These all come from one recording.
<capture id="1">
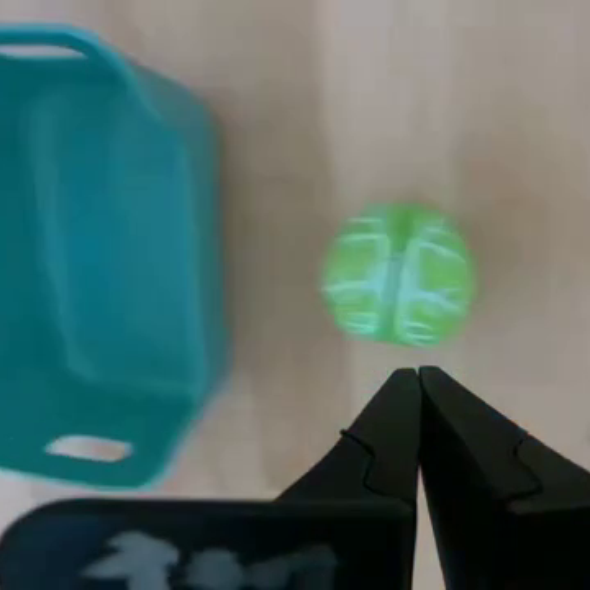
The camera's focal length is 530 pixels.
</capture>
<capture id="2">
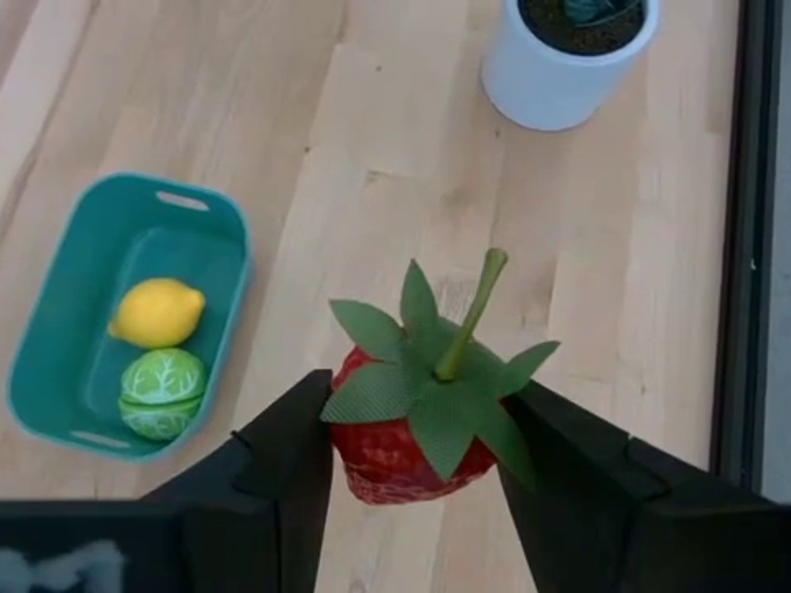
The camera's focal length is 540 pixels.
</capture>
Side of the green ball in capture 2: left.
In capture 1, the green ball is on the right.
